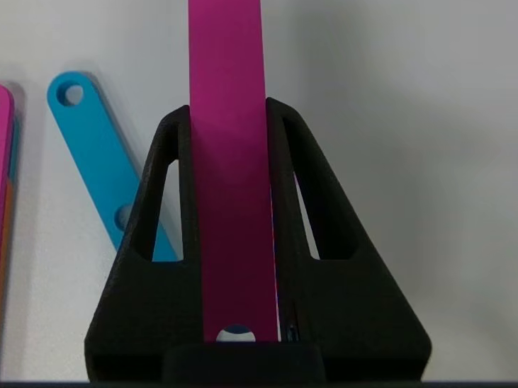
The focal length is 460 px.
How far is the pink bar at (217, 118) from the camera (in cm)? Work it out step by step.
Actual span ≈ 2.0 cm
Opposite edges: (191, 120), (266, 116)
Span in pixels = √((266 − 191)² + (120 − 116)²) = 75 px
Depth = focal length × actual span ÷ span in pixels = 460 × 2.0 ÷ 75 = 12.3 cm
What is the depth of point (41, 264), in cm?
16.7
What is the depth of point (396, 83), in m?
0.168
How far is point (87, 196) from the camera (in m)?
0.170
